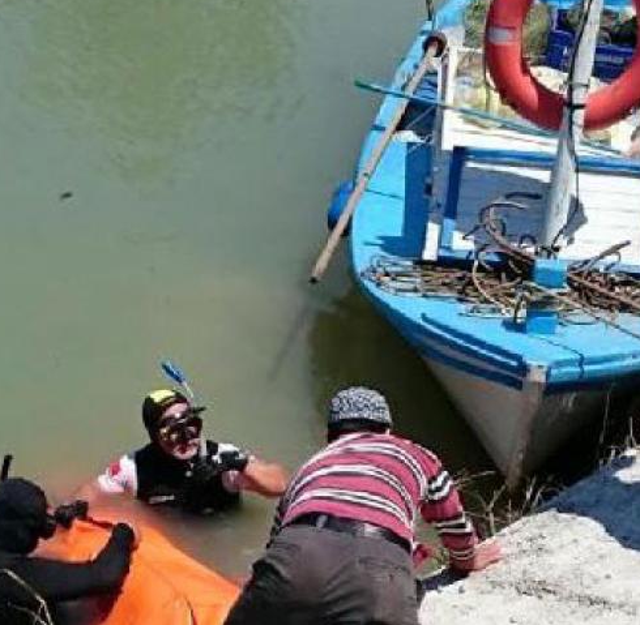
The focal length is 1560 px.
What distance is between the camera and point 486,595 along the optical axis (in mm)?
4963

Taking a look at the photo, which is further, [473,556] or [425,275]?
[425,275]

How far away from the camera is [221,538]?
6.43 m

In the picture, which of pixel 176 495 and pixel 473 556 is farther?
pixel 176 495

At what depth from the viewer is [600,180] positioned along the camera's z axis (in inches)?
284

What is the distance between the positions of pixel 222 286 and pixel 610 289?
7.74 feet

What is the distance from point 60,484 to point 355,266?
1663mm

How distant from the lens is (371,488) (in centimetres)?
444

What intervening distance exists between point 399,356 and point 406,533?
351 cm

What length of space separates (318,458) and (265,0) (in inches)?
333

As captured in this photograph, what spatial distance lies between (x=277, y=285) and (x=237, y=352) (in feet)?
2.51

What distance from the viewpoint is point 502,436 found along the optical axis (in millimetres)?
6630

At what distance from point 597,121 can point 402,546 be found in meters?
3.30

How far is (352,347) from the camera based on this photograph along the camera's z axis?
26.2 feet

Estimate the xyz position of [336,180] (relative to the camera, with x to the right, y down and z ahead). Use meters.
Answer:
(0.10, -0.82, 9.72)

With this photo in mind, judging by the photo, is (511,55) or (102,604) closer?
(102,604)

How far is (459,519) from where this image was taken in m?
4.86

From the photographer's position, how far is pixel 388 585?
430cm

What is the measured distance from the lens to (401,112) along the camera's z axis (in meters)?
8.38

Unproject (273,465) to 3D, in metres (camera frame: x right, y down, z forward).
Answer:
(-0.20, 0.65, 6.60)

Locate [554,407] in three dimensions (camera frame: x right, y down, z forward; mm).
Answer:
(968, 395, 6481)
